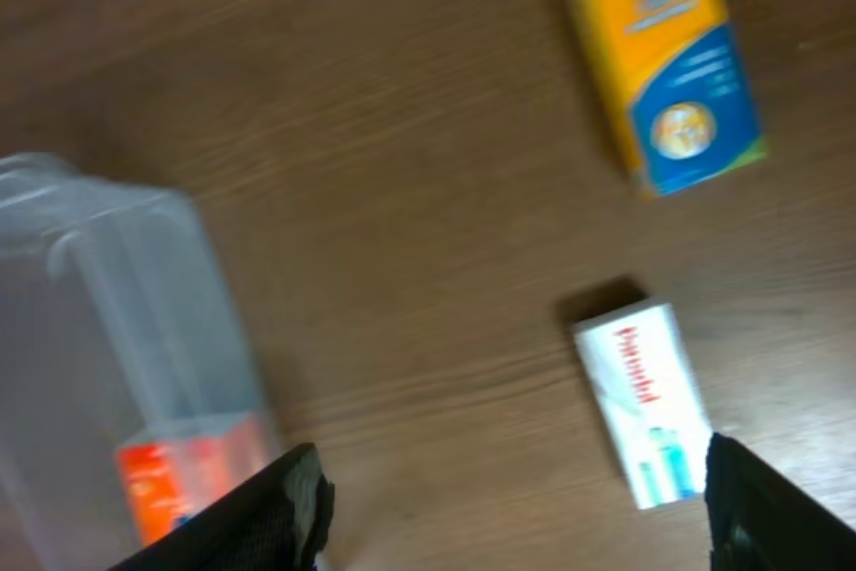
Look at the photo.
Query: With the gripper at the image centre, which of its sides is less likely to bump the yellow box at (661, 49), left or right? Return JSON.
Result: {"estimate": "left"}
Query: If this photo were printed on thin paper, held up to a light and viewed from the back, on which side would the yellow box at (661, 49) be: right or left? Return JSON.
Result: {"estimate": "left"}
